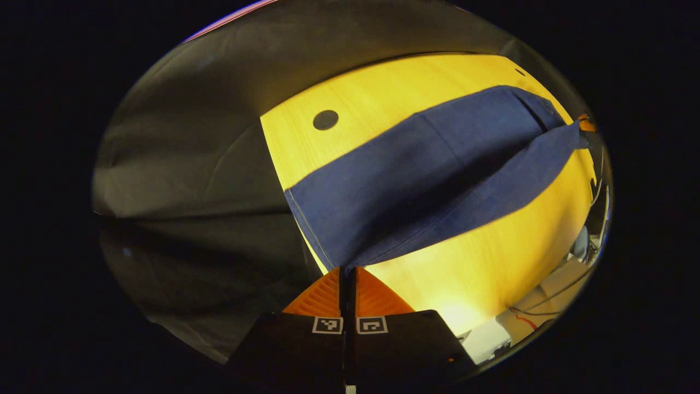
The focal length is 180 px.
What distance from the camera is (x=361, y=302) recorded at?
0.281 feet

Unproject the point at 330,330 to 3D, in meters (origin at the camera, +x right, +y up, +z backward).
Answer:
(-0.008, -0.064, -0.055)

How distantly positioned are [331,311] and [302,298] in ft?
0.071

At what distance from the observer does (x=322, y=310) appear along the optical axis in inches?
3.10

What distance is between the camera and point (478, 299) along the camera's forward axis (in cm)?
18.5

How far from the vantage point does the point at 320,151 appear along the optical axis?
26.5 cm

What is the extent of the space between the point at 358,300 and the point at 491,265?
0.809 feet

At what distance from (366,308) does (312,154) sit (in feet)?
0.827

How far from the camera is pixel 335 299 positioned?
9.2cm

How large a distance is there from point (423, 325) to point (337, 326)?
3.9 cm

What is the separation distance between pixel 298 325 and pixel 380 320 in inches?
1.49

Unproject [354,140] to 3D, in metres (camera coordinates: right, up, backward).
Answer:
(0.008, 0.103, -0.254)

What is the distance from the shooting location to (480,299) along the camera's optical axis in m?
0.185

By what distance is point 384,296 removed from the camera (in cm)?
9.0

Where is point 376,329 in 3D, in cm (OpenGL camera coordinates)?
(1.2, -6.4, -5.5)

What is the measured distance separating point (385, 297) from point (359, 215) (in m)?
0.153

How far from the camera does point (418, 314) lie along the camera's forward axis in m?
0.063

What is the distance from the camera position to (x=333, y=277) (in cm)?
12.0
